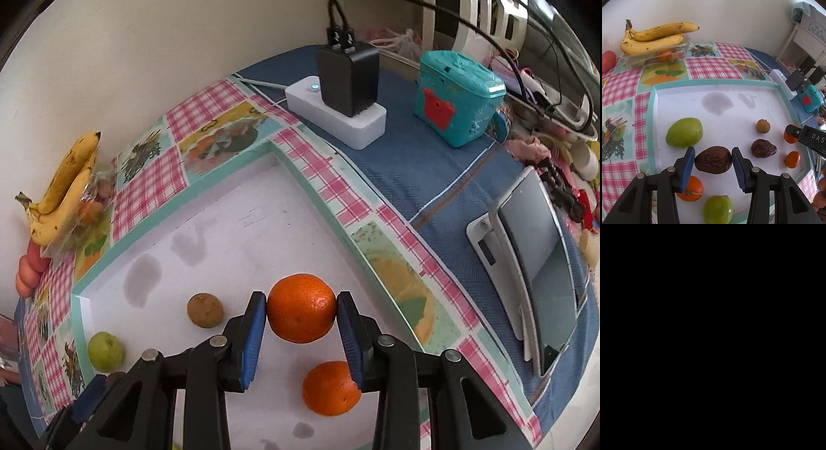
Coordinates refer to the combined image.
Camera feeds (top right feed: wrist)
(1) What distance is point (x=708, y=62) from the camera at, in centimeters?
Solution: 26.5
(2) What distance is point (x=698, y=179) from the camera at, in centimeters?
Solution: 10.8
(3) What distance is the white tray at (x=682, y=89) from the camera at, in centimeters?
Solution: 18.0
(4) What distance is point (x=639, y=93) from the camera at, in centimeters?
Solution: 17.0
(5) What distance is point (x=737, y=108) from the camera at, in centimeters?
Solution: 19.5
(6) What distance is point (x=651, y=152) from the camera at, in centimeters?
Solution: 11.0
